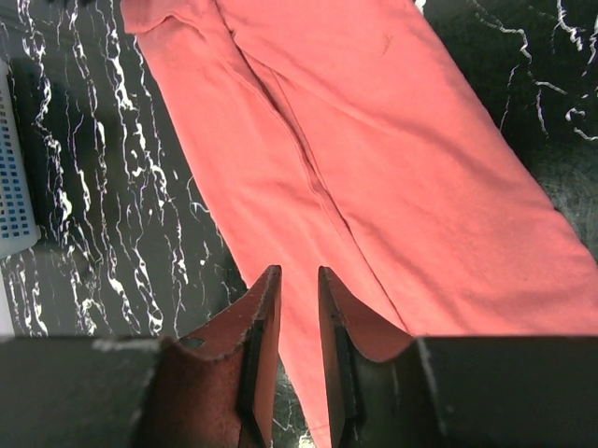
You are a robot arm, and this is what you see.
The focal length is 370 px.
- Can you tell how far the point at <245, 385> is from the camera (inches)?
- 3.1 in
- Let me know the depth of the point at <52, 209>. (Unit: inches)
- 20.0 in
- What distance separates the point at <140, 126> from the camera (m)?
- 0.398 m
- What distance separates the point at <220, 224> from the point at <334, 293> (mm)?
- 251 mm
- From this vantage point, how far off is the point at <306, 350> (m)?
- 0.321 m
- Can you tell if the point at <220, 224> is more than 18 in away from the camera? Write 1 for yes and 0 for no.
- 0
